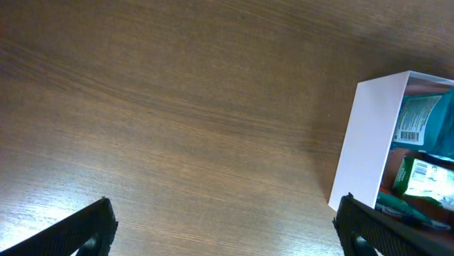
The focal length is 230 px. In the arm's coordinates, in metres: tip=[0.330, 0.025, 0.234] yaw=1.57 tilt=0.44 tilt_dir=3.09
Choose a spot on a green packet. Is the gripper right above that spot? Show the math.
Green packet: at (424, 180)
Going straight down, the gripper lands at: (222, 148)
Gap right in the picture ≈ 0.284 m
Gap up in the picture ≈ -0.040 m
Picture right, in the arm's axes = (cos(yaw), sin(yaw)) = (cos(1.57), sin(1.57)) = (0.001, 1.000)
Picture up, in the arm's axes = (-sin(yaw), cos(yaw)) = (-1.000, 0.001)
Move = gap right * picture right + gap up * picture up = 0.284 * (0.001, 1.000) + (-0.040) * (-1.000, 0.001) = (0.040, 0.284) m
New position = tip + move = (0.330, 0.025) + (0.040, 0.284) = (0.370, 0.309) m
Distance to move = sqrt(0.040^2 + 0.284^2) = 0.287 m
Lined up (within 0.02 m)? 0.287 >= 0.02, so no
